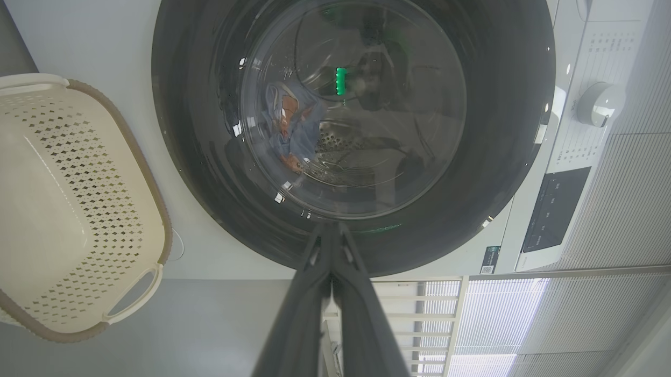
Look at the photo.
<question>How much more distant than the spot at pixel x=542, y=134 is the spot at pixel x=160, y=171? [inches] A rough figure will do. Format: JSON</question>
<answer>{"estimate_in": 4}</answer>
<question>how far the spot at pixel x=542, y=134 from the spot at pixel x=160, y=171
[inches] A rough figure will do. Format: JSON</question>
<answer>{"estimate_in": 21}</answer>
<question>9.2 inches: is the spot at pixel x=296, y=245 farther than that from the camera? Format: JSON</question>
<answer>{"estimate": true}</answer>
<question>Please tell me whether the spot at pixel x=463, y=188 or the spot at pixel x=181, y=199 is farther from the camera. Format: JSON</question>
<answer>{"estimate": "spot at pixel x=181, y=199"}</answer>
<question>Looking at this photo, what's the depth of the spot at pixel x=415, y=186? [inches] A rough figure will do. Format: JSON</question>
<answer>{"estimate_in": 15}</answer>
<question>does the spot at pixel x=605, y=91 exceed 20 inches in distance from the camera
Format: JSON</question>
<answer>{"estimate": false}</answer>
